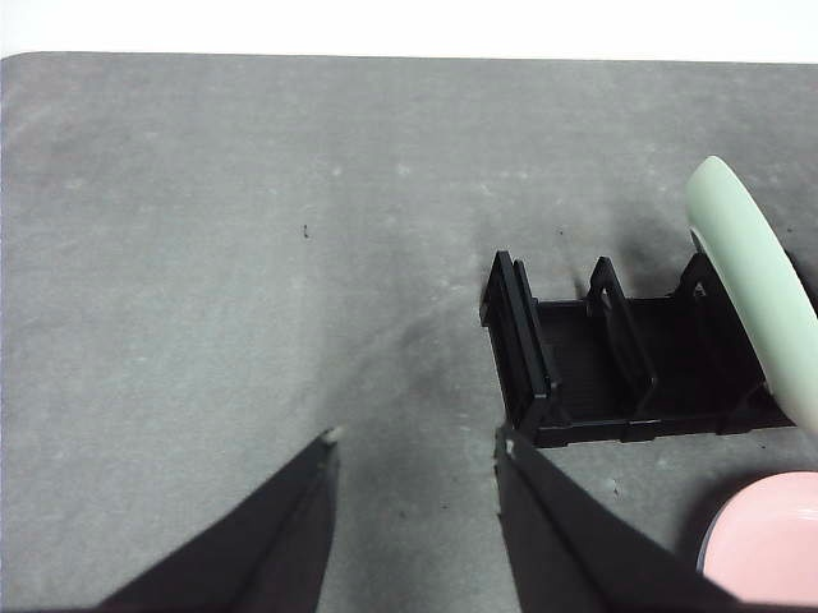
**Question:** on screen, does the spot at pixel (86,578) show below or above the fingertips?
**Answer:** below

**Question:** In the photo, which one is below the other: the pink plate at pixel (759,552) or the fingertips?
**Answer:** the pink plate at pixel (759,552)

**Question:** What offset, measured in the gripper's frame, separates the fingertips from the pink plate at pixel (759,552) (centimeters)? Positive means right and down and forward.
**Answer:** [22, 20, 19]

